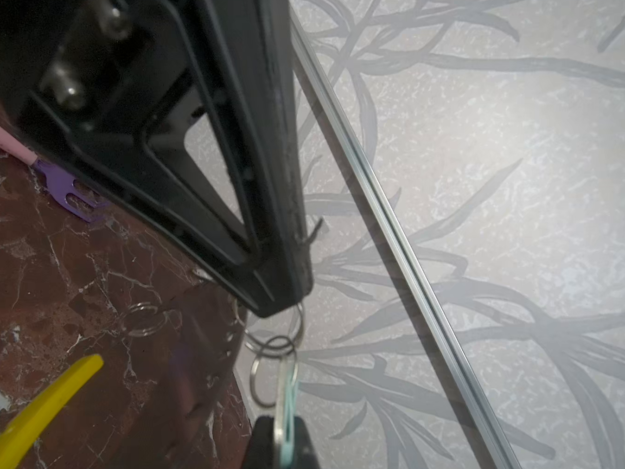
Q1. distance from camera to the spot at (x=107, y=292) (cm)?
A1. Roughly 42.7 cm from the viewpoint.

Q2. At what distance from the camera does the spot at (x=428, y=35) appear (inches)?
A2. Around 23.1 in.

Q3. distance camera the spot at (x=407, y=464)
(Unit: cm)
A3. I'd estimate 53.4 cm.

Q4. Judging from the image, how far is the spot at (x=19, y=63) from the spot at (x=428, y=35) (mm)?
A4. Straight line: 648 mm.

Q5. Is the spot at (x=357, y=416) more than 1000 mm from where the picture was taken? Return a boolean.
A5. False

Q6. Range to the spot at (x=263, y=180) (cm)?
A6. Its depth is about 6.7 cm.

